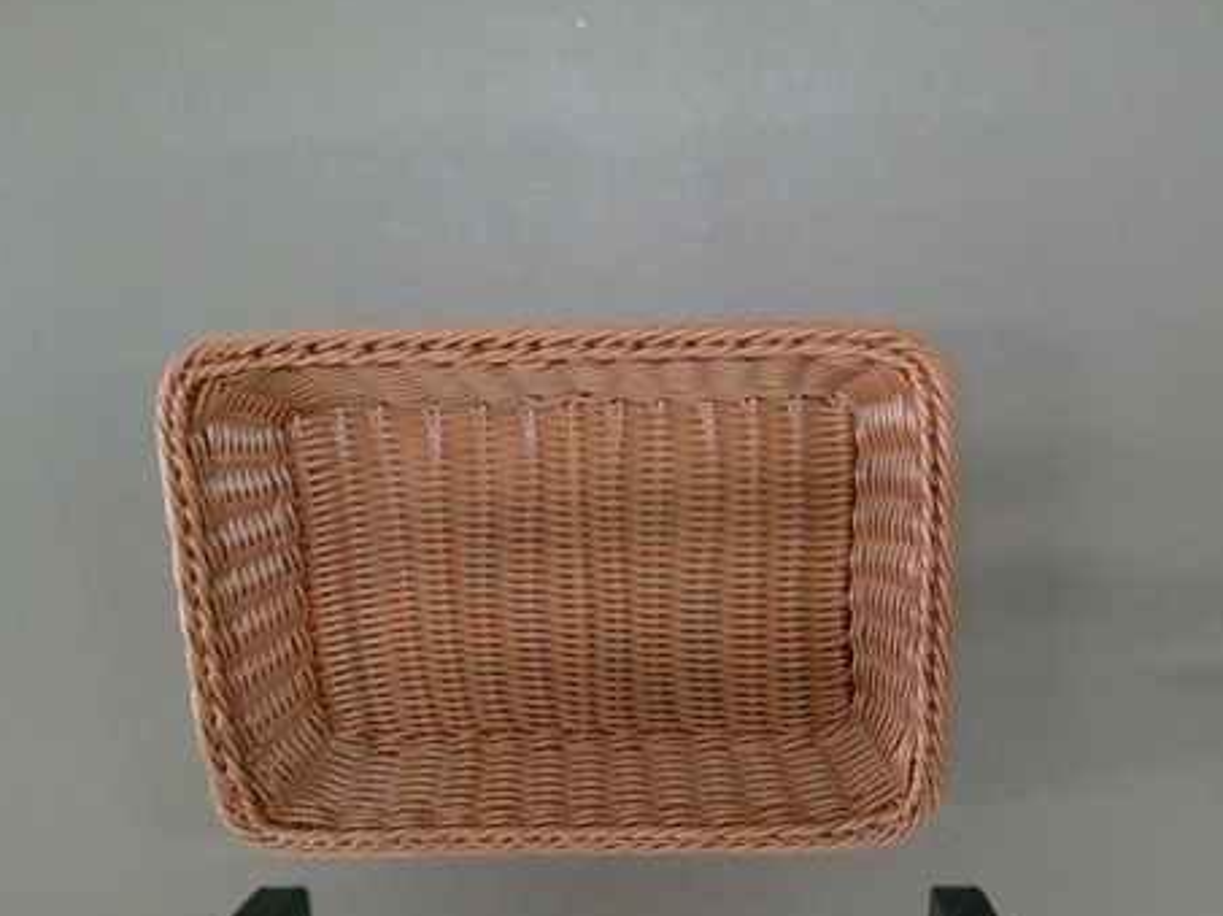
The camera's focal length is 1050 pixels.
The brown basket at (930, 587) length (cm)? Tell me briefly.
Best guess, 34.2 cm.
What does the brown basket at (930, 587) measure across (cm)? Tell me briefly.
Around 24.2 cm, I'd say.
How far is the brown basket at (930, 587) from where the picture was taken (cm)? Tell me briefly.
The camera is 46.4 cm from the brown basket at (930, 587).
